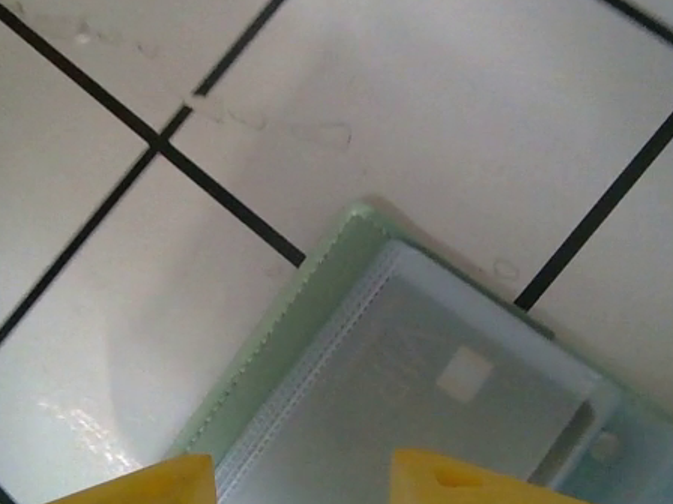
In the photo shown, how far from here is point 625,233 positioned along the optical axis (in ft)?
0.481

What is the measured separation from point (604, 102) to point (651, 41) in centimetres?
1.9

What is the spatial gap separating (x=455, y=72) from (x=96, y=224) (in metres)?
0.103

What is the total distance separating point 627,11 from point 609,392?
9.4cm

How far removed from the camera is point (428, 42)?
0.157 meters

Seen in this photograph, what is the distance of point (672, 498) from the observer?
0.127 meters

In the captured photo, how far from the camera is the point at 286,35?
0.526 ft

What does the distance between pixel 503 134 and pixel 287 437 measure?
0.091 metres

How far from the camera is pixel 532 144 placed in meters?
0.151

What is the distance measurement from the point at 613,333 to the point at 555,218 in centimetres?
3.0

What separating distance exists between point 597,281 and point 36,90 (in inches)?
6.22

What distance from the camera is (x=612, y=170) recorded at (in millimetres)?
149

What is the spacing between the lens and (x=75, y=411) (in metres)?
0.151

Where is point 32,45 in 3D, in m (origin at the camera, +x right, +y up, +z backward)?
(-0.088, 0.060, -0.166)

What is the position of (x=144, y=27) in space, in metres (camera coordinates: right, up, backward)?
(-0.054, 0.063, -0.164)

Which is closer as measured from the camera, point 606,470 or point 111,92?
point 606,470

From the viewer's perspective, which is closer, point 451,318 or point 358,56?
point 451,318

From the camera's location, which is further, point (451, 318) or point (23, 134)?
point (23, 134)

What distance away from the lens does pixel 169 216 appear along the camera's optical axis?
0.512 feet

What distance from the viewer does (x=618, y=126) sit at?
150mm

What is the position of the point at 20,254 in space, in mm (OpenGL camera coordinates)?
(-88, -1, -158)
